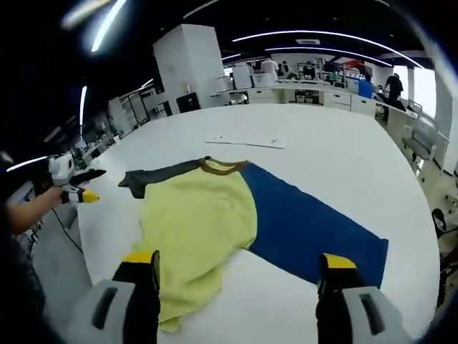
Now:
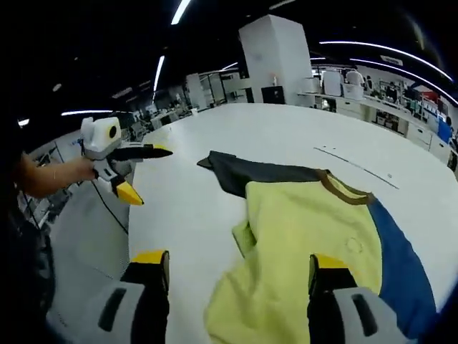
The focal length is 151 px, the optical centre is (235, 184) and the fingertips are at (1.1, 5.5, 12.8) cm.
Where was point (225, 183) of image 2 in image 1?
[136, 193]
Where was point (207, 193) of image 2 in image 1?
[125, 204]
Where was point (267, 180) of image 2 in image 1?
[159, 180]
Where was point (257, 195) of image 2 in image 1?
[153, 192]
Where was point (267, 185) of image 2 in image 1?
[159, 183]
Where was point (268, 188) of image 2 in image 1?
[160, 185]
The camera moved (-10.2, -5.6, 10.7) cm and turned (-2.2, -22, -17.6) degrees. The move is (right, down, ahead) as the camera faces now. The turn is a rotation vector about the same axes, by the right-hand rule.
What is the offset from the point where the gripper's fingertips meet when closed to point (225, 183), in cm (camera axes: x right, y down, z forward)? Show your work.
Match in image 1: (136, 193)
Lens distortion: too large to triangulate
Depth ≈ 34.9 cm
Right of the camera ≈ -2.5 cm
Down from the camera ≈ 0.0 cm
From the fingertips = (right, down, depth) − fingertips = (-2.5, 0.0, 34.9) − (1.1, 5.5, 12.8) = (-3.6, -5.5, 22.1) cm
Between the fingers? no
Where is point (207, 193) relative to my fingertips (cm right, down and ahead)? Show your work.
Match in image 1: (125, 204)
Lens distortion: too large to triangulate
Depth ≈ 34.0 cm
Right of the camera ≈ -6.6 cm
Down from the camera ≈ 2.1 cm
From the fingertips = (right, down, depth) − fingertips = (-6.6, 2.1, 34.0) − (1.1, 5.5, 12.8) = (-7.7, -3.4, 21.2) cm
Between the fingers? no
